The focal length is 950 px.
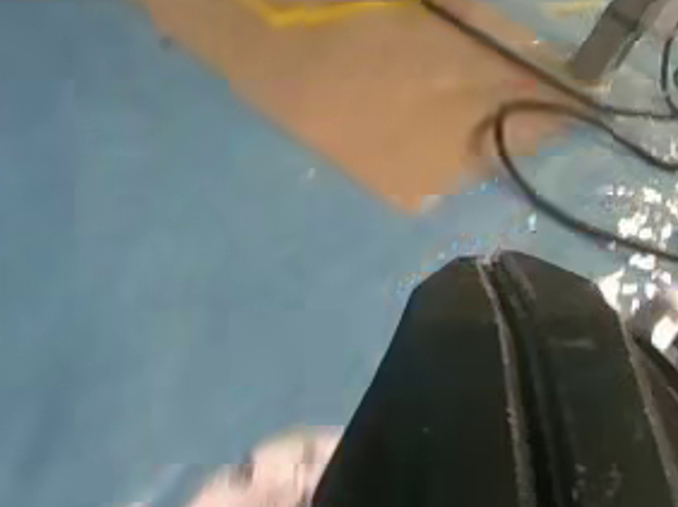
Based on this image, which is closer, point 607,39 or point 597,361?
point 597,361

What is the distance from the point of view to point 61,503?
244 millimetres

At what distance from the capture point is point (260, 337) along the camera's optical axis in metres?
0.332

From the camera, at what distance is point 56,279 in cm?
30.8

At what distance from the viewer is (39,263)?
311 mm

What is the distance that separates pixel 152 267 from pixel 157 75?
0.504 feet

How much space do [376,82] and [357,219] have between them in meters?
0.174

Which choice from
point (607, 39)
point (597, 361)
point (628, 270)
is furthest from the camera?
point (607, 39)

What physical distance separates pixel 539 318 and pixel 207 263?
28.4 centimetres

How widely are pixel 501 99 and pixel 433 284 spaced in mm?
604

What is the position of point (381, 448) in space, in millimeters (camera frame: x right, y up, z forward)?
(3, -14, 71)

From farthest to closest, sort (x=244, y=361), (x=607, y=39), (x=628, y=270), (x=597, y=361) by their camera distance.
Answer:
(x=607, y=39) → (x=628, y=270) → (x=244, y=361) → (x=597, y=361)

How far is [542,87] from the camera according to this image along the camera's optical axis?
0.747m

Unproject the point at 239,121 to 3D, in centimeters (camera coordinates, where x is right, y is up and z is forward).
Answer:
(-4.8, 6.4, 45.9)

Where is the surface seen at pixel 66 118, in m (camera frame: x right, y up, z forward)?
(-0.111, 0.055, 0.389)

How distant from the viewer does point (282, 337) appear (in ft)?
1.107

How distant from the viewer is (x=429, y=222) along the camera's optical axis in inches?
18.28

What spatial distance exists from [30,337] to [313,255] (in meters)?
0.136

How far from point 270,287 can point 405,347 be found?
0.927 ft

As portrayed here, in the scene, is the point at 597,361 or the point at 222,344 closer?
the point at 597,361

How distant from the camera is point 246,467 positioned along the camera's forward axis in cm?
24.3

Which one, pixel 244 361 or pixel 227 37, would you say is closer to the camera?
pixel 244 361

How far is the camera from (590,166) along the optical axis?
637mm
